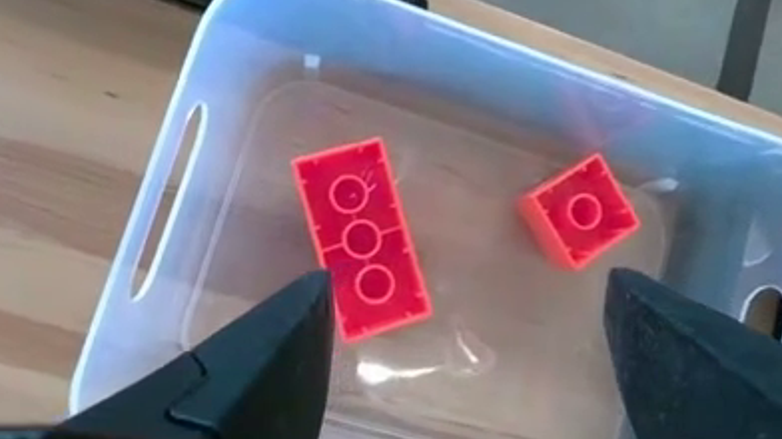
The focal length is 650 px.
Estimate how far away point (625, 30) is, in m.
1.190
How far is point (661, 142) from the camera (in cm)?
23.2
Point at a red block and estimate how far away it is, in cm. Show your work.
Location: (360, 234)
Opposite edges: (335, 148), (388, 330)
Apparent size = √((388 - 335)² + (330 - 148)²) = 190 px
Real size ≈ 6.5 cm
Depth = focal length × real size / apparent size = 650 × 6.5 / 190 = 22.2 cm
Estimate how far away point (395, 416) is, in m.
0.249
